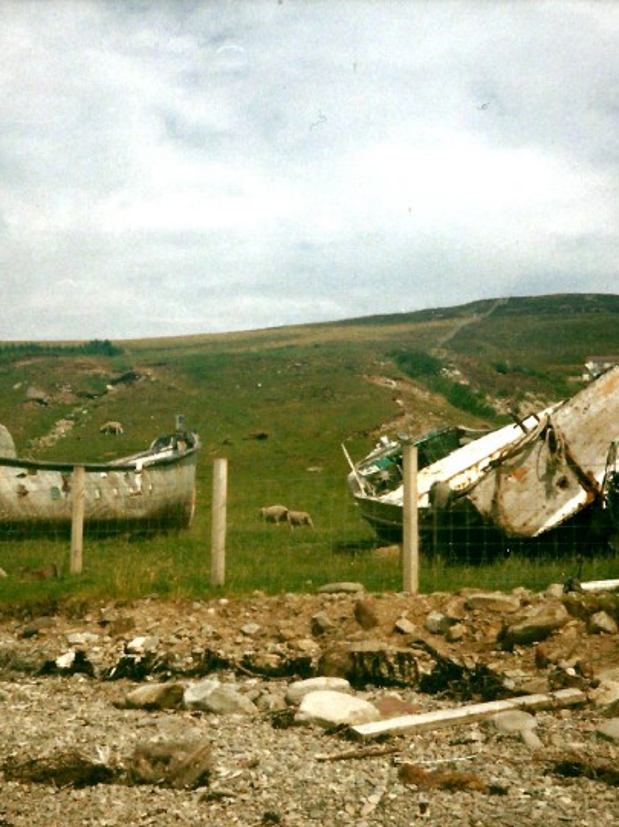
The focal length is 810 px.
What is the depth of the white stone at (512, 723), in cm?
502.3
